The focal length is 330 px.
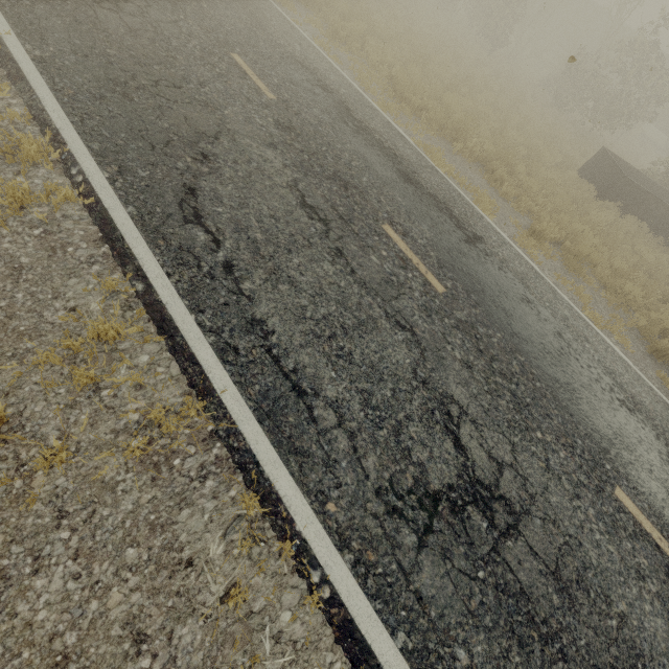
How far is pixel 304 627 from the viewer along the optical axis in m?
2.56

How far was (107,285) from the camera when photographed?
330cm

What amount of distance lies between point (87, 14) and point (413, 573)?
30.2 feet

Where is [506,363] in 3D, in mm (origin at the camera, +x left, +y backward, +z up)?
(-2538, -4938, -424)

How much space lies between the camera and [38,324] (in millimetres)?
2986

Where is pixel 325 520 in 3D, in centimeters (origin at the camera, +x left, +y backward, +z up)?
(8, -292, -162)

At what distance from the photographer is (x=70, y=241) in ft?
11.5

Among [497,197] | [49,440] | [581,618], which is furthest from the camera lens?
[497,197]

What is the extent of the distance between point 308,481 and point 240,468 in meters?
0.62

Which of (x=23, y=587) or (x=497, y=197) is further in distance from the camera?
(x=497, y=197)

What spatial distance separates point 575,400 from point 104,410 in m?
6.13

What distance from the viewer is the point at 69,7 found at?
5.46 metres

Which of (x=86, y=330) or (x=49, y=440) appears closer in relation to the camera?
(x=49, y=440)

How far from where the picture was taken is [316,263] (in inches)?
177

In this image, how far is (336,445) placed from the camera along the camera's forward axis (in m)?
3.29

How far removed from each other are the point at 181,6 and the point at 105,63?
3.42 m

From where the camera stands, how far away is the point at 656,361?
25.5 feet

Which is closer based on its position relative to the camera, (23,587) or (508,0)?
(23,587)

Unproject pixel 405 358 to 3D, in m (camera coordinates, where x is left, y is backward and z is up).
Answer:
(-0.89, -4.20, -0.30)

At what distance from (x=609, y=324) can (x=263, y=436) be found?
8306 millimetres

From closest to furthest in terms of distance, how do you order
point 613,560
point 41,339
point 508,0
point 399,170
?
1. point 41,339
2. point 613,560
3. point 399,170
4. point 508,0

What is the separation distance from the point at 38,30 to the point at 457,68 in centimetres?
1692

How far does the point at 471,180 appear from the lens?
9242 mm
